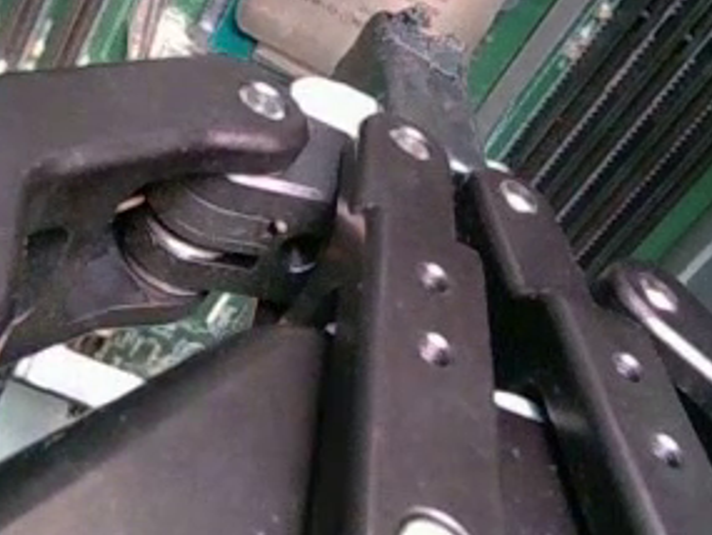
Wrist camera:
the point at <146, 253> observed depth: 11.0 centimeters
d(the point at <463, 421>, the point at <13, 488>): 3.4 centimeters
deeper of the point at <685, 146> and the point at <13, 488>: the point at <685, 146>
depth of the point at <216, 226>: 10.9 centimeters
range delta the point at <675, 53> minus the point at <463, 421>: 11.0 centimeters
measured distance the point at <216, 226> to the point at <146, 253>: 0.8 centimeters
